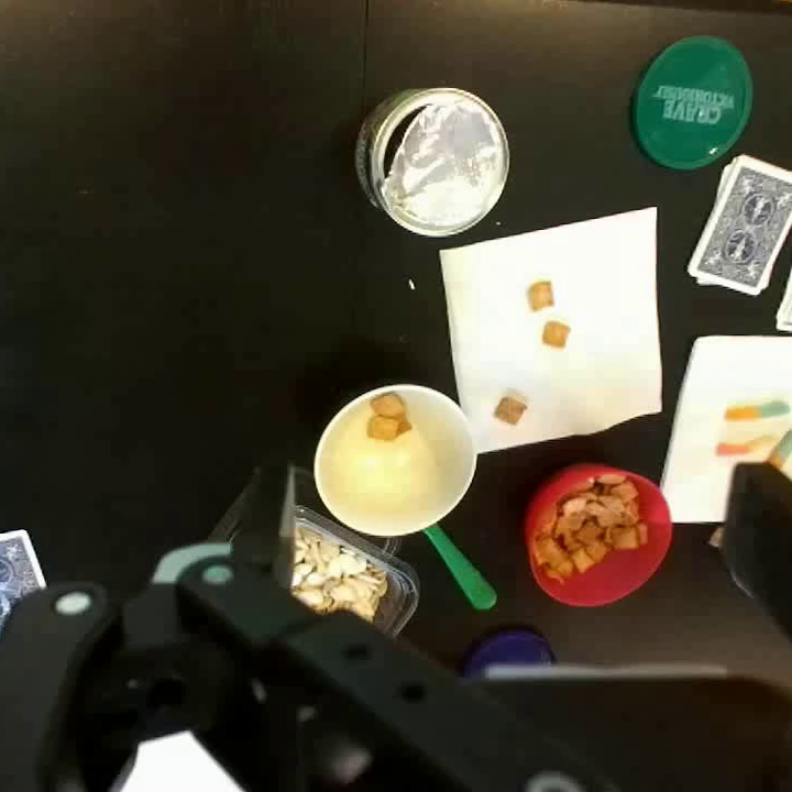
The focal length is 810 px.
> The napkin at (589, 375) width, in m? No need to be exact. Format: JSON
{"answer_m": 0.16}
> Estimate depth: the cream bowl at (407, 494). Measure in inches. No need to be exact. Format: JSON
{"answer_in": 24}
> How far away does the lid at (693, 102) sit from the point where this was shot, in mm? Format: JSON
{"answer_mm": 566}
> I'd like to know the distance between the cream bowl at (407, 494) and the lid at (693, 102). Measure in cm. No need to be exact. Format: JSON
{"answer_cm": 35}
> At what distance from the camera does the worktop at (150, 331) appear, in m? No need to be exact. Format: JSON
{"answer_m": 0.56}
